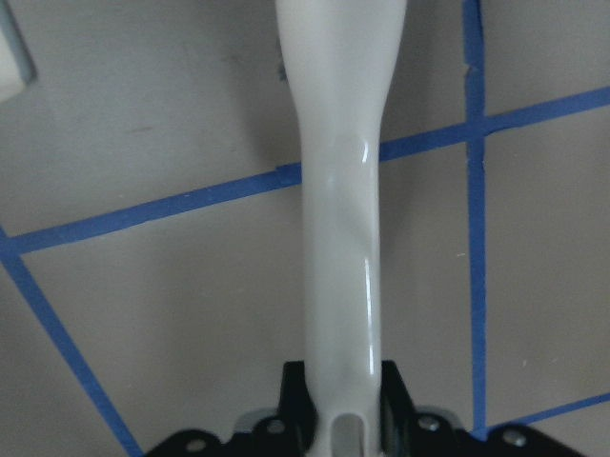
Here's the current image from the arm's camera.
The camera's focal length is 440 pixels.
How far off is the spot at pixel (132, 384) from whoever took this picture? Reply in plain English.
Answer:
10.3 inches or so.
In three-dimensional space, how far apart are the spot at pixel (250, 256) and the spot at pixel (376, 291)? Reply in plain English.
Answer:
I'd say 4.7 inches.
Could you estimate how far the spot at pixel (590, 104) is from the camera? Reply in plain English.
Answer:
About 8.9 inches.
